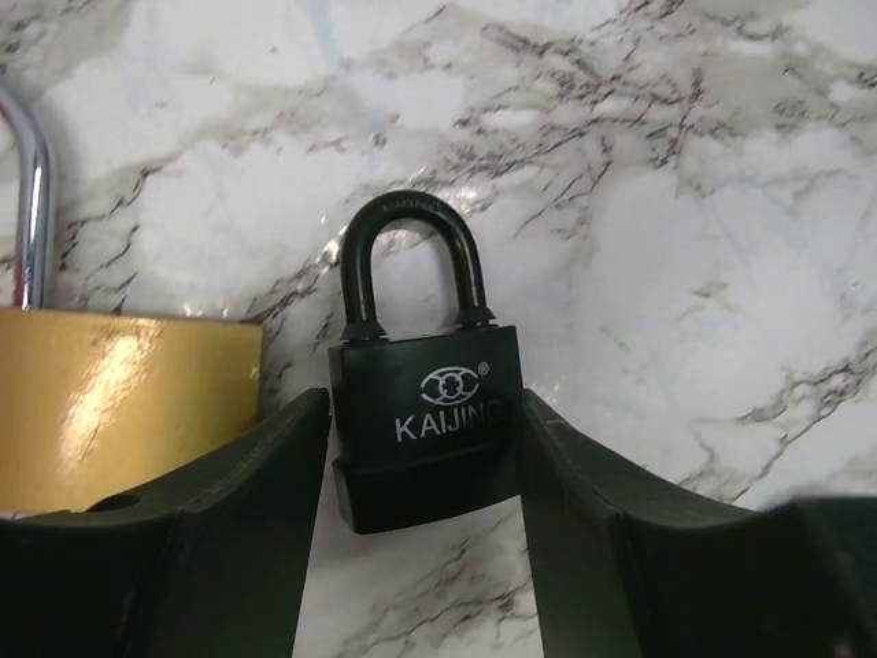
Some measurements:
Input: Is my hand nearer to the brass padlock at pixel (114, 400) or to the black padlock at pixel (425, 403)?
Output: black padlock
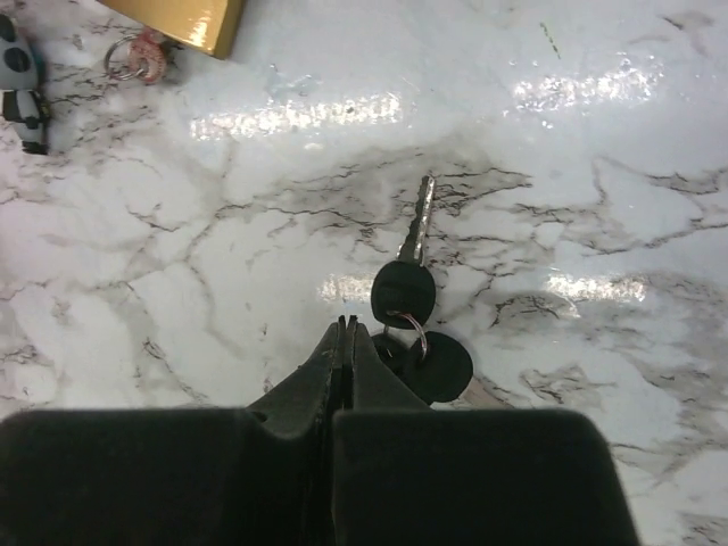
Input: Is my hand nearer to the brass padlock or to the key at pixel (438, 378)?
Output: key
